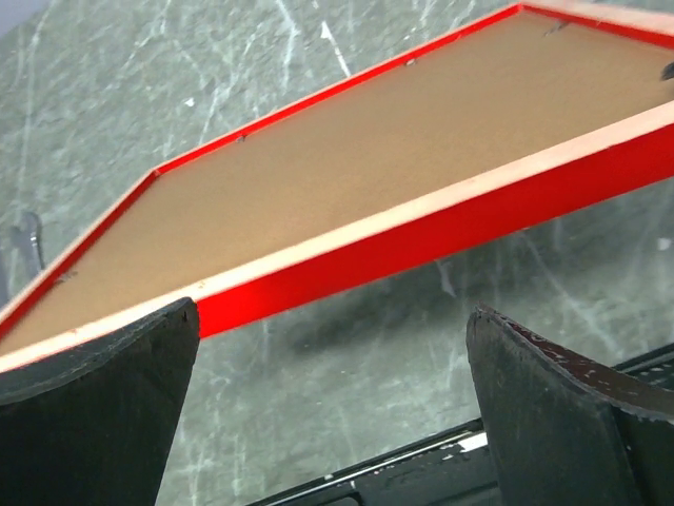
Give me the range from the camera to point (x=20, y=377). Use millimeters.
84 millimeters.
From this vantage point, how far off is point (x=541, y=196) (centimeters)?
16.0 centimeters.
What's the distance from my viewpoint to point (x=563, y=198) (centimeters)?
16.0 centimeters.
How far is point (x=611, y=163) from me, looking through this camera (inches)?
6.0 inches.
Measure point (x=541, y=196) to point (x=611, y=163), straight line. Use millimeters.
25 millimeters.
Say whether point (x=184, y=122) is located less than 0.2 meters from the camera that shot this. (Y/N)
N.
